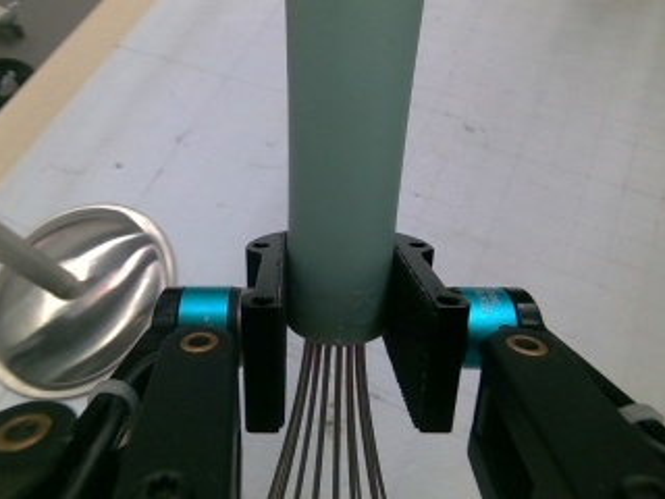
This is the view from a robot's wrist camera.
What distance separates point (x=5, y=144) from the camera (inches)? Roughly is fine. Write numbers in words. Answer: fifteen inches
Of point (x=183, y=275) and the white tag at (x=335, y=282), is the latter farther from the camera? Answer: not in the image
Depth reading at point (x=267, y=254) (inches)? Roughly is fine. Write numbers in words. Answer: four inches
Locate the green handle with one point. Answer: (x=350, y=156)
